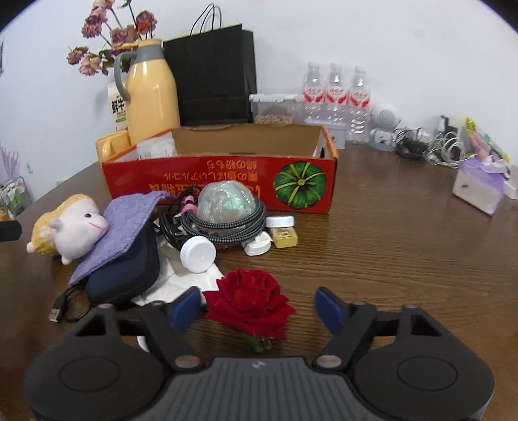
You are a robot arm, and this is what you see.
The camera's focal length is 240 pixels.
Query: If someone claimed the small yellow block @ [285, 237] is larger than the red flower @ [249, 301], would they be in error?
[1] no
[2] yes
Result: 2
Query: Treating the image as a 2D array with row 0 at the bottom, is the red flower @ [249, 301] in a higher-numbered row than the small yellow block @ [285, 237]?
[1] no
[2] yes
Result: 1
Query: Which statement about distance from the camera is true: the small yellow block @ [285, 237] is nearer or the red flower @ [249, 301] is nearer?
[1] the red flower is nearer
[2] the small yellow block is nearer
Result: 1
